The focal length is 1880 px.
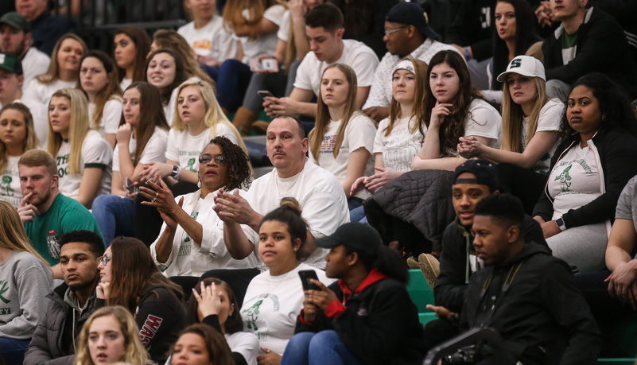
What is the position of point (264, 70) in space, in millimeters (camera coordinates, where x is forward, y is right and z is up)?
(16906, -487, 1010)

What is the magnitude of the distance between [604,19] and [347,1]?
3.86m

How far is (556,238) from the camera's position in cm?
1027

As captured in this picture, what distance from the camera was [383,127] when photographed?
43.8 ft

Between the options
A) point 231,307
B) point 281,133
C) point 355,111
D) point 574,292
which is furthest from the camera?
point 355,111

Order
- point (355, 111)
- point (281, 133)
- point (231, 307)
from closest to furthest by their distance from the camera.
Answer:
point (231, 307)
point (281, 133)
point (355, 111)

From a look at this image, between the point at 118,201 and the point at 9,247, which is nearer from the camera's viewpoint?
the point at 9,247

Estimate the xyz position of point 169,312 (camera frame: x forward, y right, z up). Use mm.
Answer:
(9586, -759, -662)

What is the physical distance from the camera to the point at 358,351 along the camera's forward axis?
27.1 ft

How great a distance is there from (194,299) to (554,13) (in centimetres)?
502

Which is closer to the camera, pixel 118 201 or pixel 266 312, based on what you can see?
pixel 266 312

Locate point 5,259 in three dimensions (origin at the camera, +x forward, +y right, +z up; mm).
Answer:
(11281, -1878, -464)

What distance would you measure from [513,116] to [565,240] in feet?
6.55

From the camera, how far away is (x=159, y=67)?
631 inches

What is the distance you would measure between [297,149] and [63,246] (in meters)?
1.52

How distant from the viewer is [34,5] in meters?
20.6

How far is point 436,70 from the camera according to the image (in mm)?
12352

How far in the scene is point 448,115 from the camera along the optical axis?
40.3 ft

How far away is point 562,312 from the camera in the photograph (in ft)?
25.7

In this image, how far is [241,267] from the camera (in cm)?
1146

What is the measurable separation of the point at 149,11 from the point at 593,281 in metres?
12.2

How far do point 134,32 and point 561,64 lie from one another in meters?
5.07
